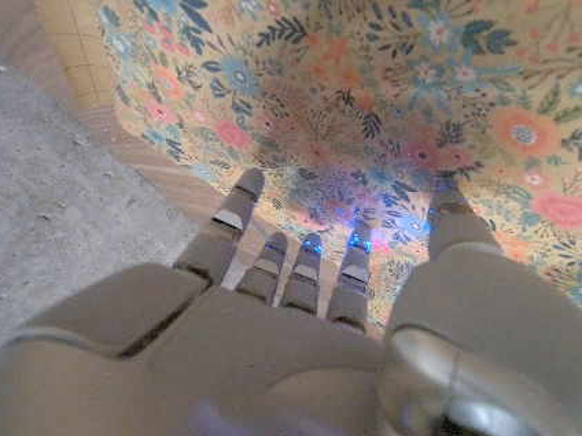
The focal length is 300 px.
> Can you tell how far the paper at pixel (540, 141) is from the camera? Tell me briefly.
The depth of the paper at pixel (540, 141) is 8.9cm.
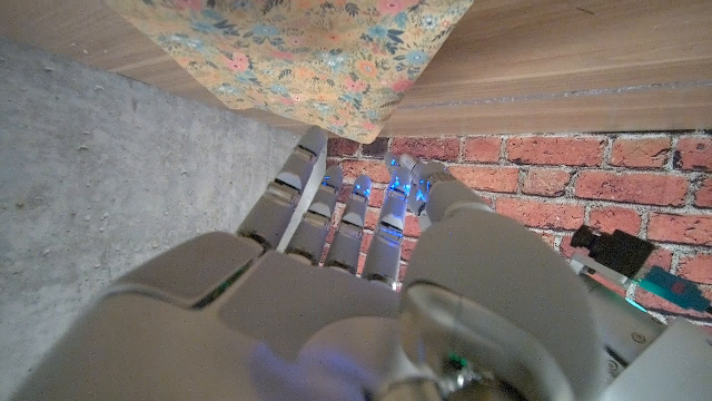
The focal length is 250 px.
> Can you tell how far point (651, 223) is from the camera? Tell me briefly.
The depth of point (651, 223) is 51.9cm.
